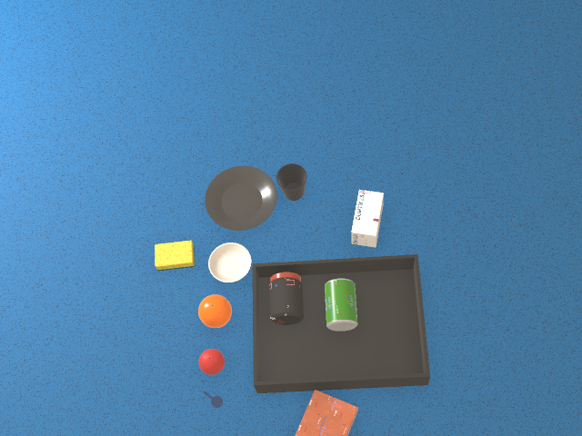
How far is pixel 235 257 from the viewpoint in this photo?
7.207 ft

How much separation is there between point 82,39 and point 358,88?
2.719ft

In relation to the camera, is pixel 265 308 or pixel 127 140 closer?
pixel 265 308

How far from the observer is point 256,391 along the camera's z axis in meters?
2.03

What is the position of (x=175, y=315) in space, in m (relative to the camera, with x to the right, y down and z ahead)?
(-0.284, 0.242, 2.146)

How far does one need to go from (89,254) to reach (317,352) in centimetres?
64.7

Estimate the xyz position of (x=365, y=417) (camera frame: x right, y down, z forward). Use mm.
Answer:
(171, 460, 2000)

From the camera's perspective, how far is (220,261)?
2.19 m

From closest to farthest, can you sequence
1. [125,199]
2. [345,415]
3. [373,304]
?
[345,415] → [373,304] → [125,199]

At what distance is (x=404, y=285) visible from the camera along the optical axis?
212.9 centimetres

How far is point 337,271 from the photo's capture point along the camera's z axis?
214.5cm

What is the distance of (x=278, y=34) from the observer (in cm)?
249.5

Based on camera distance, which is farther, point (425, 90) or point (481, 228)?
point (425, 90)

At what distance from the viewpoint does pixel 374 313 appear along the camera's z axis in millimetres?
2104

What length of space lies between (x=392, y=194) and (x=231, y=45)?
661 mm

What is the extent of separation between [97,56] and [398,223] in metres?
1.01

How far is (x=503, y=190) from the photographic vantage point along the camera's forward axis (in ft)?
7.29
